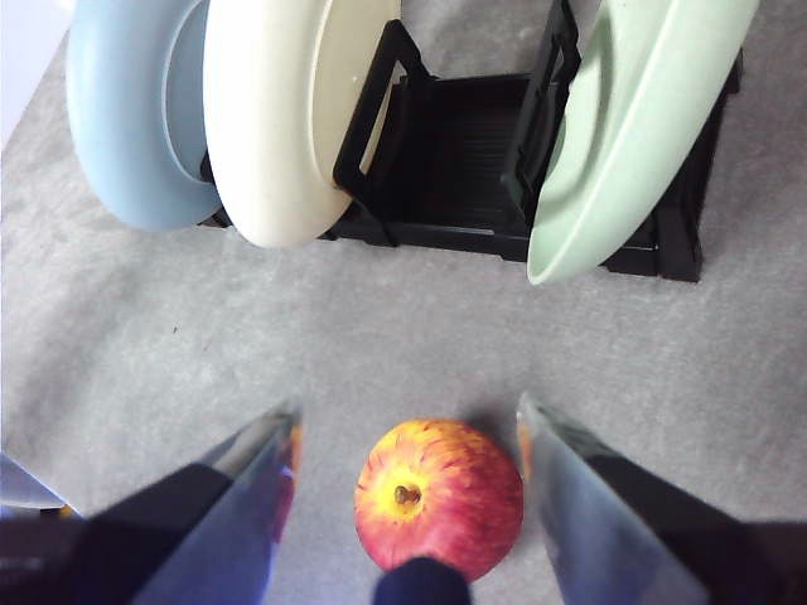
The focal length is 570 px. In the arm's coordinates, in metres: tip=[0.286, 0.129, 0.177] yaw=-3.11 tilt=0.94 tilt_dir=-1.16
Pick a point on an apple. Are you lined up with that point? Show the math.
Apple: pixel (440, 498)
Going straight down, the gripper lands at: (571, 504)
Error right in the image ≈ -0.039 m
Error up in the image ≈ -0.004 m
Image right, in the arm's axes = (cos(yaw), sin(yaw)) = (cos(-3.11), sin(-3.11)) = (-1.000, -0.032)
Image up, in the arm's axes = (-sin(yaw), cos(yaw)) = (0.032, -1.000)
Move = error right * image right + error up * image up = -0.039 * (-1.000, -0.032) + (-0.004) * (0.032, -1.000) = (0.039, 0.005) m
Target = tip + move = (0.286, 0.129) + (0.039, 0.005) = (0.325, 0.134) m
Distance to move = sqrt(0.039^2 + 0.005^2) = 0.039 m
Lined up (within 0.02 m)? 0.039 >= 0.02, so no
